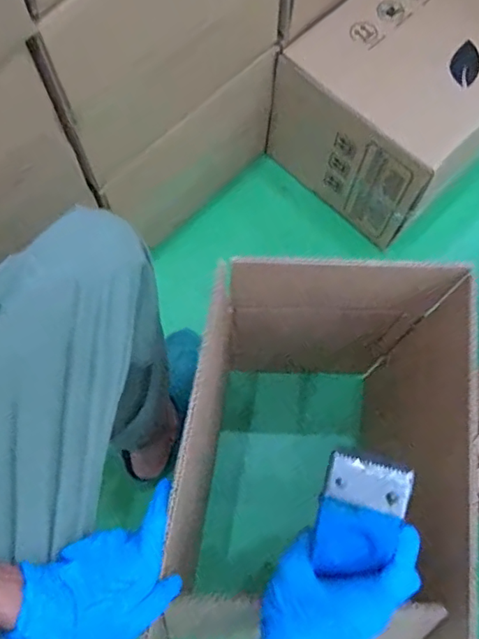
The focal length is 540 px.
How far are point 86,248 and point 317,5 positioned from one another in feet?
2.088

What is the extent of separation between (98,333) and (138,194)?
463mm

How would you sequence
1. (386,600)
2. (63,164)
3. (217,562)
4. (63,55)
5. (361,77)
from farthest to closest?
(361,77) → (217,562) → (63,164) → (63,55) → (386,600)

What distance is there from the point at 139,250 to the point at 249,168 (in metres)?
0.581

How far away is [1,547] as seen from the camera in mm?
411

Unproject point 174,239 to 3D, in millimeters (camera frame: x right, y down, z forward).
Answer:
(-127, -154, 1054)

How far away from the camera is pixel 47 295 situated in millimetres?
453

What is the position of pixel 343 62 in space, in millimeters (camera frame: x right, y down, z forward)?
(166, -413, 899)

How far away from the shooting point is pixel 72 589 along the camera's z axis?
1.291ft

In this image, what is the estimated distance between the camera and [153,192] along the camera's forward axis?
912 mm

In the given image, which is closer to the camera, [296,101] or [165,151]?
[165,151]

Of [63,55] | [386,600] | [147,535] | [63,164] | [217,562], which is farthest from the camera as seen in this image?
[217,562]

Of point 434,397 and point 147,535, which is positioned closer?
point 147,535

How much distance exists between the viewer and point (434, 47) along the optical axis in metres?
0.884

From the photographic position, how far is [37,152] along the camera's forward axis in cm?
63.0

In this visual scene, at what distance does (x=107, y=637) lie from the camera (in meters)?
0.387

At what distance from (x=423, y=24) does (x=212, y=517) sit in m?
0.858

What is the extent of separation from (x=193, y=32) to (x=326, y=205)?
429 millimetres

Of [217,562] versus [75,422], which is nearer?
[75,422]

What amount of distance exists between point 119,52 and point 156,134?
19.6 cm

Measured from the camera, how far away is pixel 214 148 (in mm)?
939

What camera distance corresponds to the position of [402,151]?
842mm

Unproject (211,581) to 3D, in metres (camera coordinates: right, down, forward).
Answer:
(-0.043, 0.387, 0.782)
